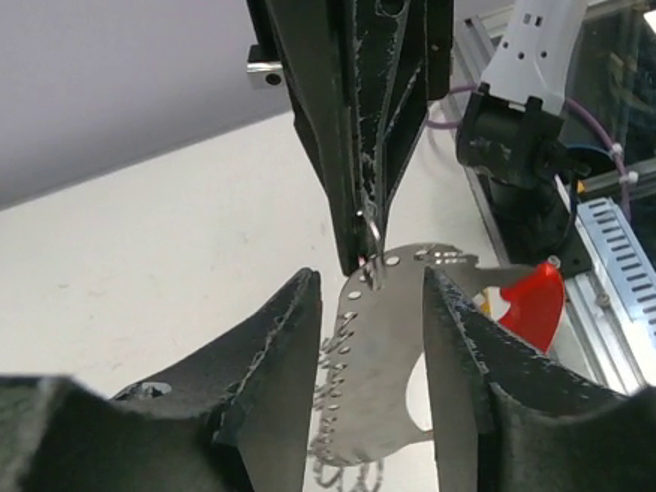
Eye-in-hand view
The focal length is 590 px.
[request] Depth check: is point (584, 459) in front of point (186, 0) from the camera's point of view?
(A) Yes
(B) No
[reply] A
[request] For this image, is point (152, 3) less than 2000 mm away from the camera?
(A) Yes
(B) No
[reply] A
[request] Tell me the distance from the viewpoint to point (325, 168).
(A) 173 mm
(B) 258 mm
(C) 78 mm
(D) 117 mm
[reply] A
